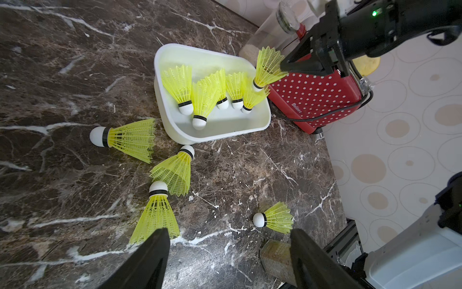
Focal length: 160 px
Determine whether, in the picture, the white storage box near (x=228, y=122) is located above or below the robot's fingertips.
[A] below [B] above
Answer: [B] above
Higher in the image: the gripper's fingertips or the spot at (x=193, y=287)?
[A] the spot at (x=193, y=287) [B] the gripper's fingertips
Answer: [B] the gripper's fingertips
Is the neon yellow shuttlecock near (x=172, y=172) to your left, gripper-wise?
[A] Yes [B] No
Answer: [A] Yes
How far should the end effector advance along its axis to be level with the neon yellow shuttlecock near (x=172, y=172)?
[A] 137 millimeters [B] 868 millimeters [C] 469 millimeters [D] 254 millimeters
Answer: [A] 137 millimeters
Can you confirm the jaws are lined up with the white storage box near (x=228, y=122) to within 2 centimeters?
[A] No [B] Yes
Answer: [A] No
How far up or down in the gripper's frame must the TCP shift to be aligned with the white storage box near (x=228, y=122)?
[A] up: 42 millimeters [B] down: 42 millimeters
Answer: [B] down: 42 millimeters
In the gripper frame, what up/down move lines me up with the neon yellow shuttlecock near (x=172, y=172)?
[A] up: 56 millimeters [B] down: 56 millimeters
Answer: [B] down: 56 millimeters
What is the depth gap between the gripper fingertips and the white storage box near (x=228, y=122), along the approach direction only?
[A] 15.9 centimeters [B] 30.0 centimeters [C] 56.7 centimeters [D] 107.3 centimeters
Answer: [B] 30.0 centimeters
